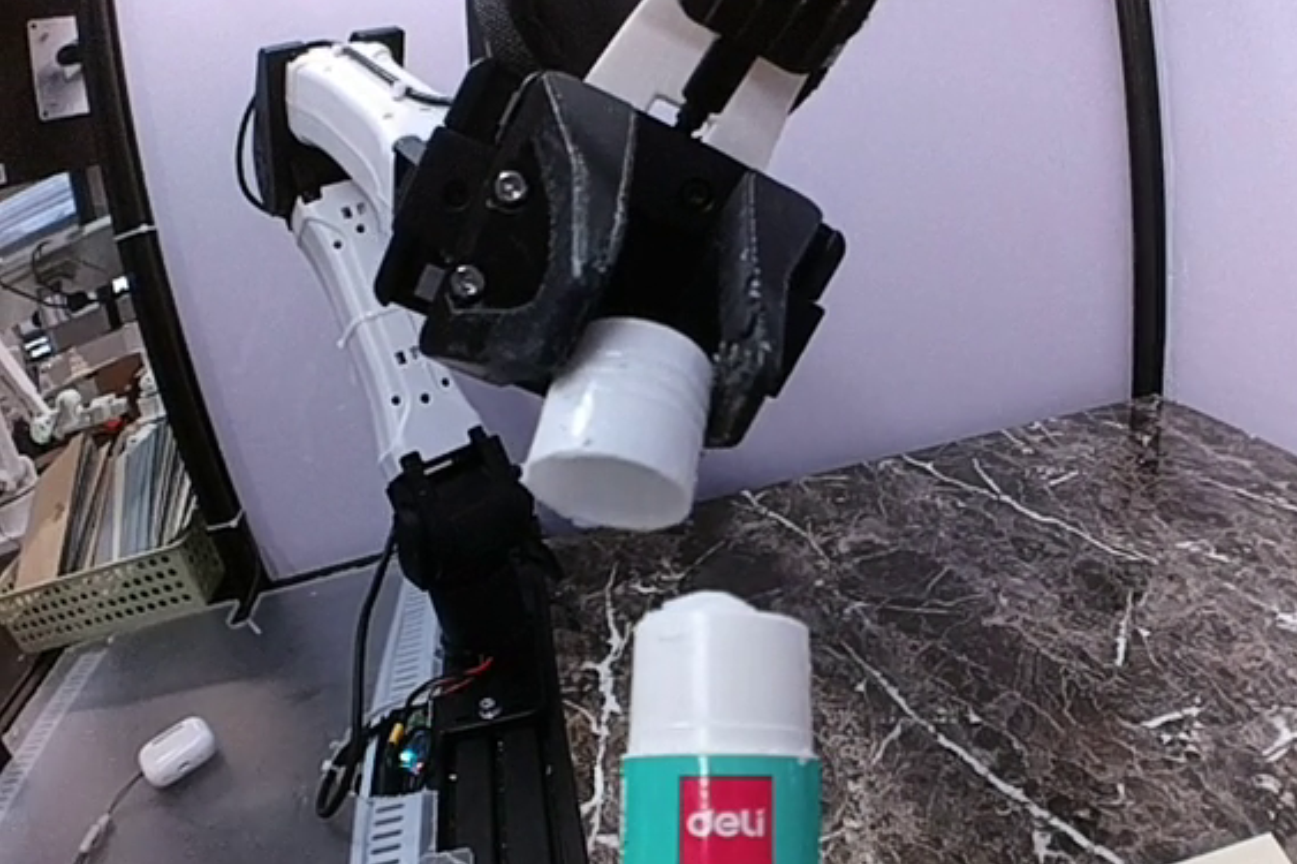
Input: Edge to edge, how wide is the small white cylinder at column 620, row 436?
Output: Approximately 0.022 m.
Input: Edge to edge, how wide is the small white cap at column 722, row 667?
Output: Approximately 0.020 m.
Input: checking depth order, the green basket or the small white cylinder at column 620, row 436 nearer the camera?
Output: The small white cylinder.
